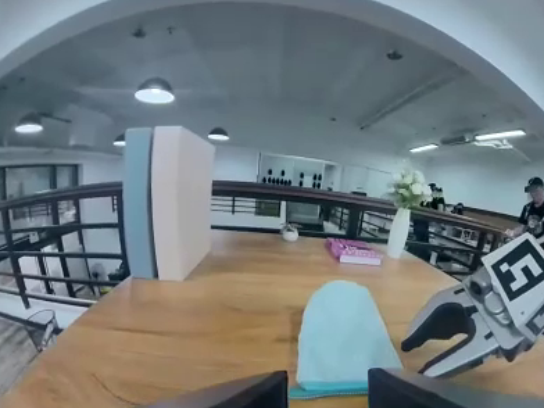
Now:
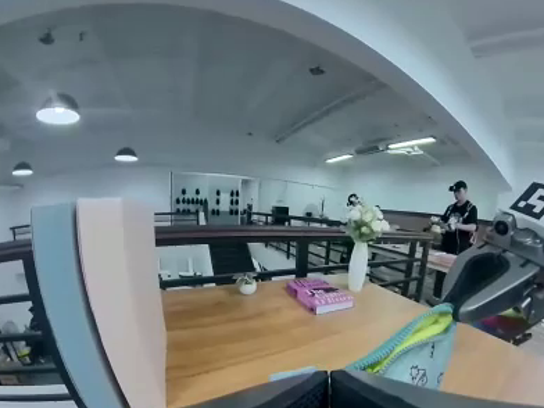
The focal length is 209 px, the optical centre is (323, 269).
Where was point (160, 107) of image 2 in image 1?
[249, 93]
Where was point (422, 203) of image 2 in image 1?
[509, 203]
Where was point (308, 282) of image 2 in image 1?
[348, 242]
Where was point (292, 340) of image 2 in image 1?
[305, 271]
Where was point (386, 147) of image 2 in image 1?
[473, 139]
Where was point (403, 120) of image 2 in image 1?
[489, 109]
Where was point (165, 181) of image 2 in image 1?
[254, 161]
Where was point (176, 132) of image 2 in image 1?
[265, 116]
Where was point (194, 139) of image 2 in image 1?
[281, 123]
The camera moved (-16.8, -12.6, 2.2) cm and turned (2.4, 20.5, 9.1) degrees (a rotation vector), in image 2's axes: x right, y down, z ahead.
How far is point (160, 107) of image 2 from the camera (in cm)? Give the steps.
Match in image 1: (249, 93)
Lens distortion: too large to triangulate
Depth ≈ 299.7 cm
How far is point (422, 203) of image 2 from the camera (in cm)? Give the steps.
Match in image 1: (509, 203)
Lens distortion: too large to triangulate
Depth ≈ 486.0 cm
